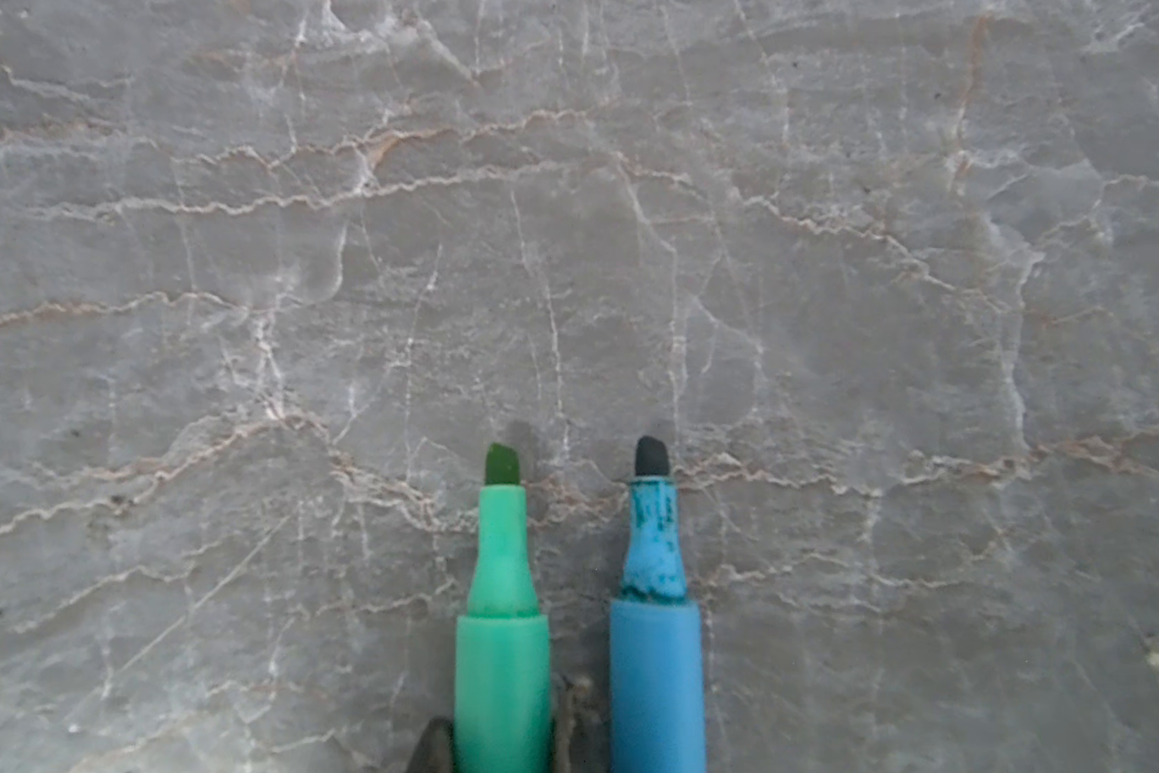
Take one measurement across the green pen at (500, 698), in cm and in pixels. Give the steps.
Physical size ≈ 1.4 cm
Endpoints: (455, 698), (550, 698)
Apparent size = 550 - 455 = 95 px
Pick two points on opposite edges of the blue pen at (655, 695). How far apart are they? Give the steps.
Physical size ≈ 1.4 cm
Endpoints: (611, 697), (703, 693)
Apparent size = sqrt((703 - 611)^2 + (697 - 693)^2) = 92 px
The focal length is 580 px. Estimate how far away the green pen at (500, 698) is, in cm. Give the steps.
Distance = focal length * physical size / apparent size = 580 * 1.4 / 95 = 8.5 cm
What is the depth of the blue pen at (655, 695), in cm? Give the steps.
Distance = focal length * physical size / apparent size = 580 * 1.4 / 92 = 8.8 cm
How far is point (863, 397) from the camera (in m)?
0.113
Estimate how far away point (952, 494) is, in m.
0.111
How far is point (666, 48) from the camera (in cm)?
12.0
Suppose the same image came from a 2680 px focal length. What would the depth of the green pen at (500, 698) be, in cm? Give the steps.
Distance = focal length * physical size / apparent size = 2680 * 1.4 / 95 = 39.5 cm
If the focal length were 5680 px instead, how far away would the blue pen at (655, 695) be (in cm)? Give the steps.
Distance = focal length * physical size / apparent size = 5680 * 1.4 / 92 = 86.4 cm
